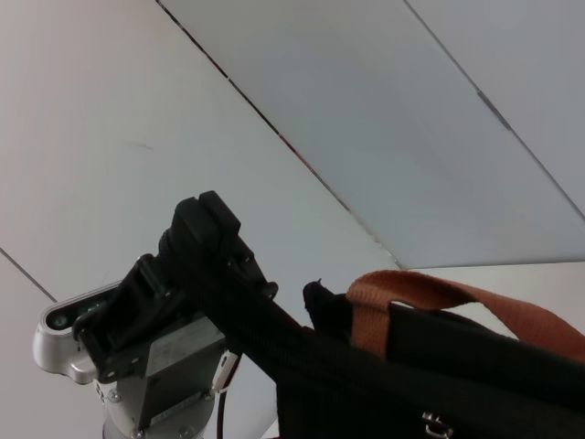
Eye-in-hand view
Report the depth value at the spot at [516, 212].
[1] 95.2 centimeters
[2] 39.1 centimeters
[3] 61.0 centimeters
3
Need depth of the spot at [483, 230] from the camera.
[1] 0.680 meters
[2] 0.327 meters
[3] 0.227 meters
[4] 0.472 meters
1
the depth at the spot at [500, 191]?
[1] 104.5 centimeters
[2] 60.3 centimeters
2
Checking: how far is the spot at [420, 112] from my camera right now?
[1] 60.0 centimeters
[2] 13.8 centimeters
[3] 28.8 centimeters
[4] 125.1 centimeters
1
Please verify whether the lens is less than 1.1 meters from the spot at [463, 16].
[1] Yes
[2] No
1
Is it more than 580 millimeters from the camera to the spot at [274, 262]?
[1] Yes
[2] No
1
